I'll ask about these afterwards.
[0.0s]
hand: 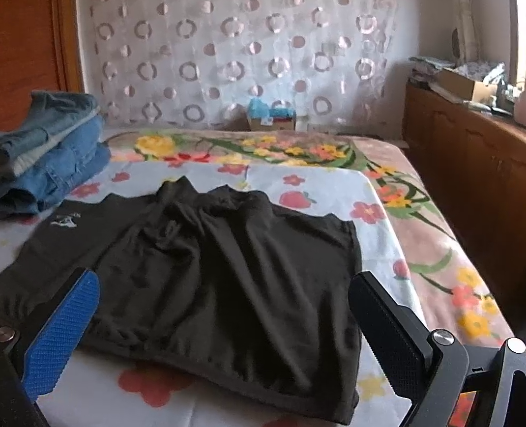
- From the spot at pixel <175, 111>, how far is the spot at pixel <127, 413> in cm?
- around 218.7 cm
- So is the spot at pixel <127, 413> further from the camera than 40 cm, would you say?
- nope
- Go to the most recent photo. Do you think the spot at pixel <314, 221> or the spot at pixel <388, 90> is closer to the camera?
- the spot at pixel <314, 221>
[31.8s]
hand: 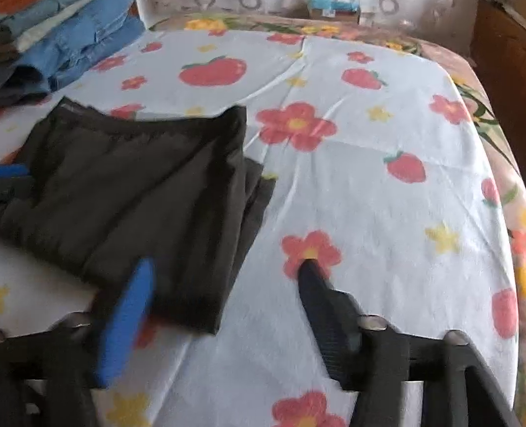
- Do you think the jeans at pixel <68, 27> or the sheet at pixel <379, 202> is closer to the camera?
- the sheet
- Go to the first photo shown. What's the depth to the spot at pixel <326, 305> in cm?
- around 26.7 cm
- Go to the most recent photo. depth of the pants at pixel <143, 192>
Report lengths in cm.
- around 17.4 cm
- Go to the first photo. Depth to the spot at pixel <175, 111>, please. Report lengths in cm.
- around 208.6 cm
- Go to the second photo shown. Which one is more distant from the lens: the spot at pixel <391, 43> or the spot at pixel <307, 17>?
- the spot at pixel <307, 17>
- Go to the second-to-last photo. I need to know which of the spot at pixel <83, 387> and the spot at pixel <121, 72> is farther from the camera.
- the spot at pixel <121, 72>
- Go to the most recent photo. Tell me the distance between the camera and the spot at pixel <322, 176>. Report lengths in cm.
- around 20.9 cm
